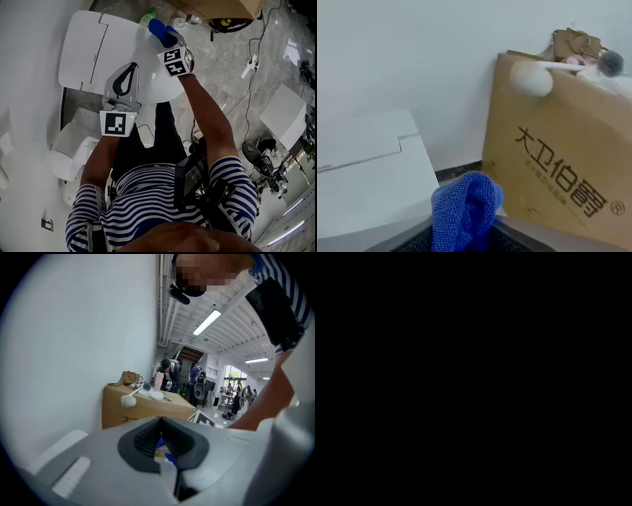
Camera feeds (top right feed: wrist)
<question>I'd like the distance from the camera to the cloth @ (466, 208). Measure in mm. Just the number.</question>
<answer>88</answer>
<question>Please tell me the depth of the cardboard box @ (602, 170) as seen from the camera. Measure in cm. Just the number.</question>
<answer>28.0</answer>
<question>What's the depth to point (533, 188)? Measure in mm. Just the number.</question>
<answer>503</answer>
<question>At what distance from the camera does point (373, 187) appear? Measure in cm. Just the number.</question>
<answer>21.7</answer>
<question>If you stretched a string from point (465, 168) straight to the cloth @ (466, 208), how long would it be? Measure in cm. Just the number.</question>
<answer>82.4</answer>
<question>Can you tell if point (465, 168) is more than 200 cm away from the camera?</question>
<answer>no</answer>
